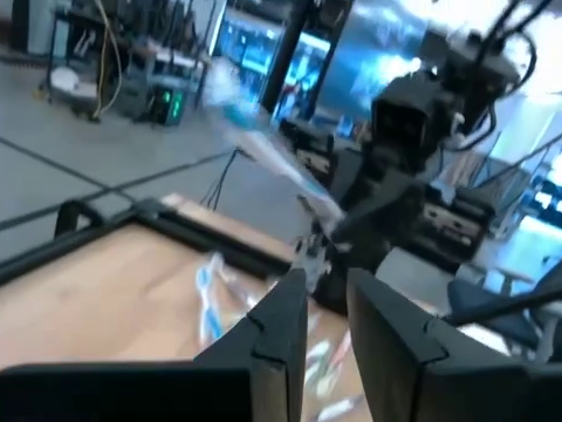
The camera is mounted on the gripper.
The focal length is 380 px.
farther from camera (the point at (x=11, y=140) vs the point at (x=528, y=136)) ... the point at (x=528, y=136)
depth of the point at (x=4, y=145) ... 9.2 feet
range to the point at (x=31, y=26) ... 16.1 feet
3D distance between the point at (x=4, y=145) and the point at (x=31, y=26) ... 10.1 feet
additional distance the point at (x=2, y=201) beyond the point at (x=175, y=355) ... 5.7 feet
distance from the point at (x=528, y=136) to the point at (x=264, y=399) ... 15.5 feet
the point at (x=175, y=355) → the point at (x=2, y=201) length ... 7.5 feet
